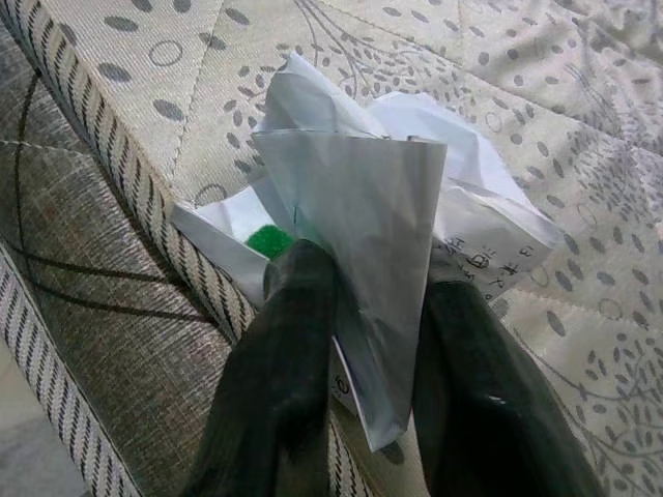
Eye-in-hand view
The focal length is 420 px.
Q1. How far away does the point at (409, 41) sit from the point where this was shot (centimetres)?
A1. 16.5 centimetres.

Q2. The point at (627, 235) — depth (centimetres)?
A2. 15.0 centimetres.

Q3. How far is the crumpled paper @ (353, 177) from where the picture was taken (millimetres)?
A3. 80 millimetres.

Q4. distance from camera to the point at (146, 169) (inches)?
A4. 3.9 inches.

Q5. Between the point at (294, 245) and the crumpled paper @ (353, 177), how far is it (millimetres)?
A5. 28 millimetres.

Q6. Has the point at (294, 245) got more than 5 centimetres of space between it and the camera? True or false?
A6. True.

